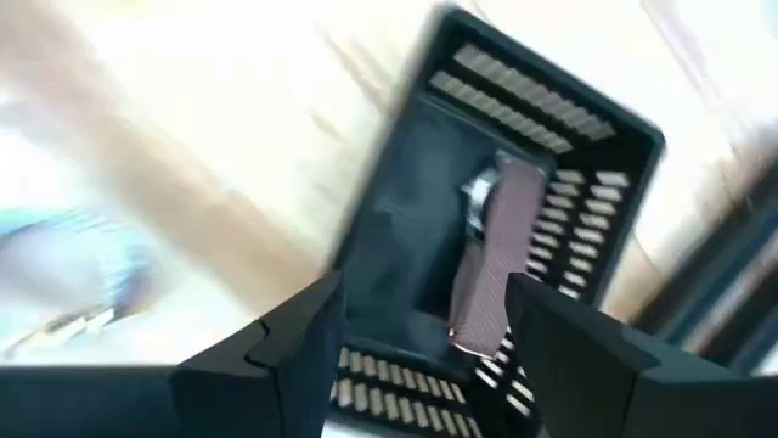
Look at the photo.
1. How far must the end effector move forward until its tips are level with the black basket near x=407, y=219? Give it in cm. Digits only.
8.8
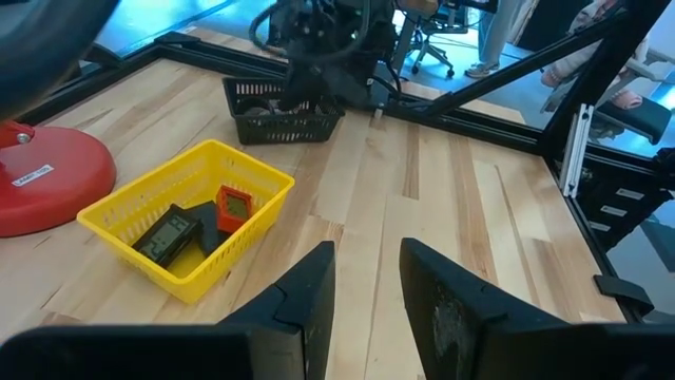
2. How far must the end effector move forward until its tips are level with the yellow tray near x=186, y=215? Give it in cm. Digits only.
19.7
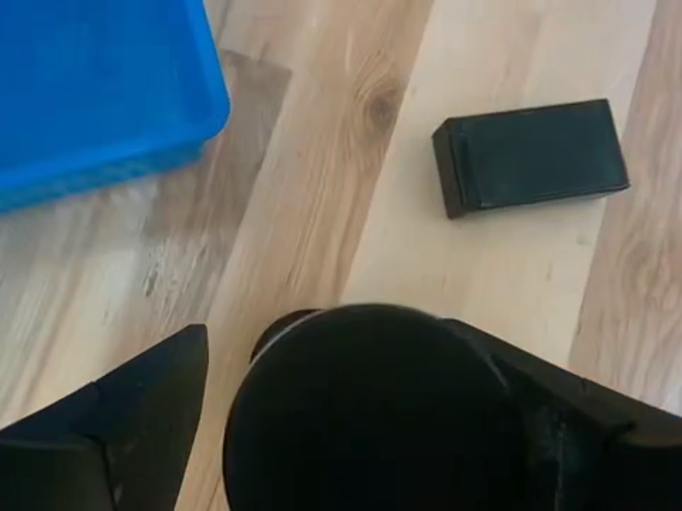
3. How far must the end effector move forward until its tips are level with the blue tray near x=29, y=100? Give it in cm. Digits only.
8.7
